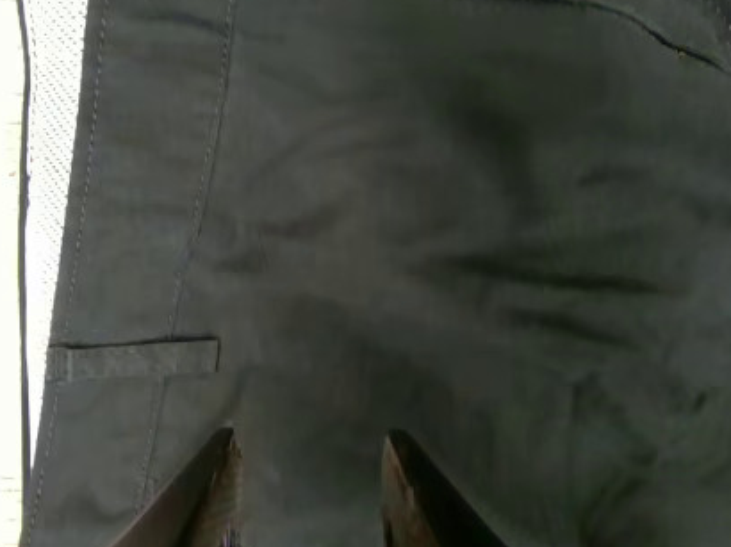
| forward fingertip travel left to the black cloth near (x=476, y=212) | 11.3 centimetres |
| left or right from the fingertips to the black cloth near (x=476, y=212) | Right |
